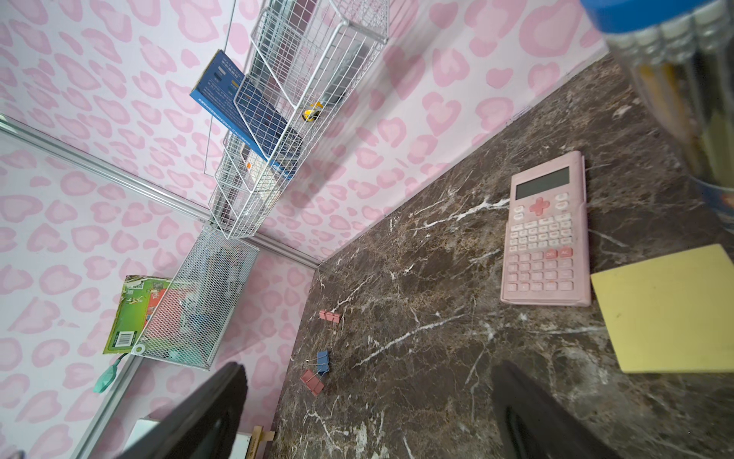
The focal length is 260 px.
1. If the blue clip is pushed straight away from the pink calculator, which way does the blue clip slide in the image, left or right?
left
2. With y measured upward from the image's bottom edge, which of the blue clip or the pink calculator comes first when sorting by y ascending?
the blue clip
3. Suppose someone at the camera is told the pink calculator is leftward of the blue clip. Were they told the truth?
no
4. Towing the blue clip and the pink calculator away from the lens together, is the blue clip the trailing one?
no
5. Does `assert z(the blue clip) >= z(the pink calculator)` pass, with z the distance along the camera's optical axis?
yes
